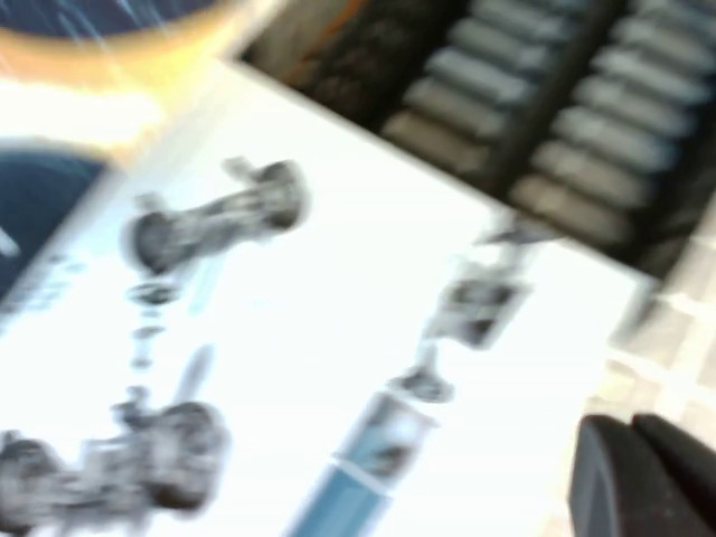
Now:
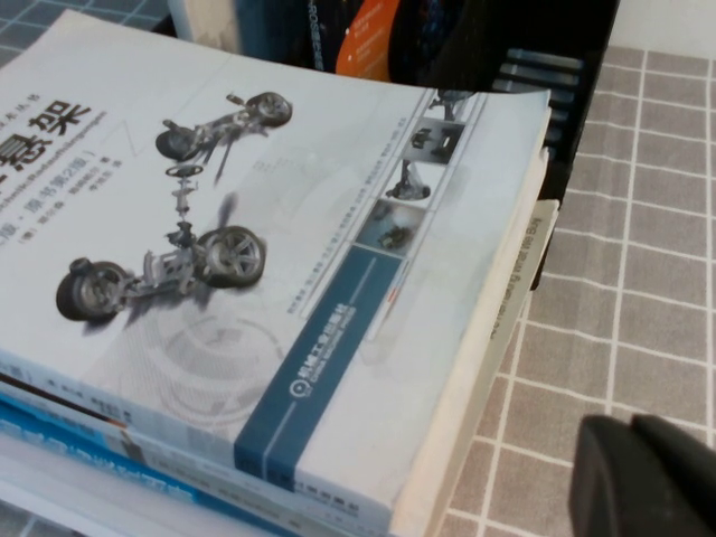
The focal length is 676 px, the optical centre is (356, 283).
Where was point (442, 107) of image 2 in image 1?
[497, 249]
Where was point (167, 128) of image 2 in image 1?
[142, 211]
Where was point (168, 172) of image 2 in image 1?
[131, 294]
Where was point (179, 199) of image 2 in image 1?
[140, 345]
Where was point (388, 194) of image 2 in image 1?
[398, 383]
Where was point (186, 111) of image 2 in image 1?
[170, 183]
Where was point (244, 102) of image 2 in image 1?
[246, 178]
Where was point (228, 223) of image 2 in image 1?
[195, 395]
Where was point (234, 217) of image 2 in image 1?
[203, 387]
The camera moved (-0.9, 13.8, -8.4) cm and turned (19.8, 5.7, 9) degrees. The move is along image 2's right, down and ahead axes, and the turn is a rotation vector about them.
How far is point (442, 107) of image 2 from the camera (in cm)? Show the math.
Same point in image 1: (497, 249)
Lens distortion: small
Corrected for the turn = (497, 249) rotated by (-19.8, -5.7, -9) degrees = (443, 469)
Disparity in y = 469 - 107 = 362 px
Pixels from centre = 469 - 283 = 186 px
Depth = (focal length * move down - pixels from centre * move ahead) / disparity = (676 * 13.8 - 186 * (-8.4)) / 362 = (9328.8 - (-1562.4)) / 362 = 10891.2 / 362 = 30.1 cm
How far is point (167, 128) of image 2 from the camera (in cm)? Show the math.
Same point in image 1: (142, 211)
Lens distortion: small
Corrected for the turn = (142, 211) rotated by (-19.8, -5.7, -9) degrees = (66, 492)
Disparity in y = 492 - 128 = 364 px
Pixels from centre = 492 - 283 = 209 px
Depth = (focal length * move down - pixels from centre * move ahead) / disparity = (676 * 13.8 - 209 * (-8.4)) / 364 = (9328.8 - (-1755.6)) / 364 = 11084.4 / 364 = 30.5 cm
